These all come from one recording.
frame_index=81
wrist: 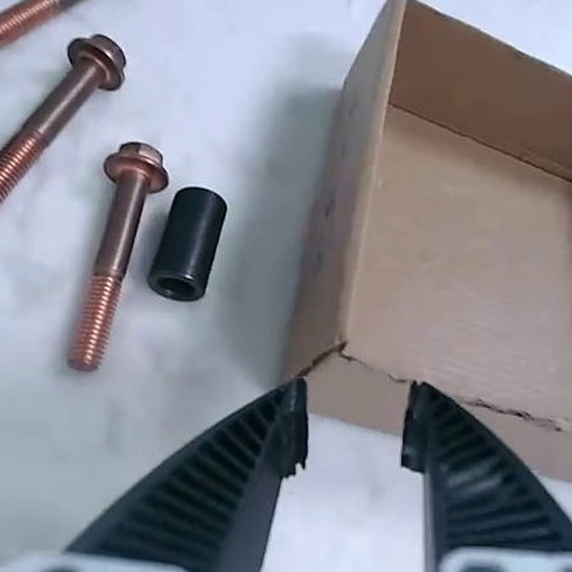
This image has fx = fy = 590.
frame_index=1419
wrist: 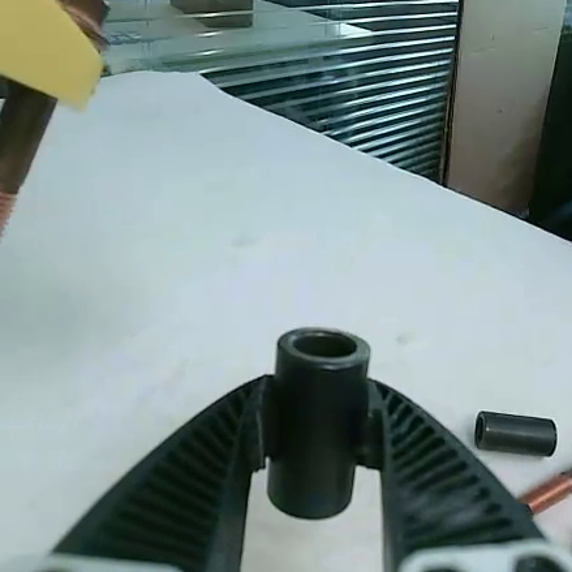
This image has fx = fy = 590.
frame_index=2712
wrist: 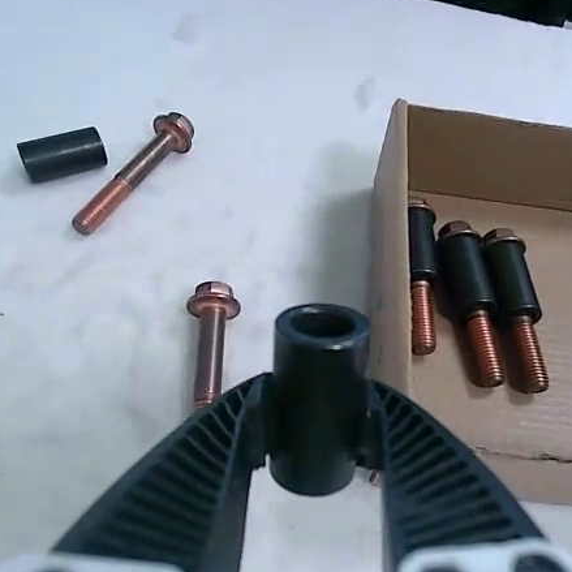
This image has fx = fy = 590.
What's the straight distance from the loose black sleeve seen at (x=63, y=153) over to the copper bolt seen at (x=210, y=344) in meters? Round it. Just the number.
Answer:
0.13
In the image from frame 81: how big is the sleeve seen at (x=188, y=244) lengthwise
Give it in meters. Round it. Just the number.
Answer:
0.04
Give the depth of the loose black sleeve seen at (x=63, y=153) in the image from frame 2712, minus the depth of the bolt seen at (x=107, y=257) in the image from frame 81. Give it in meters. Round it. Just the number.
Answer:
0.12
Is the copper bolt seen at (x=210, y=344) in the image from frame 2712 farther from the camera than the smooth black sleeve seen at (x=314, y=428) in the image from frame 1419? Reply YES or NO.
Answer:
YES
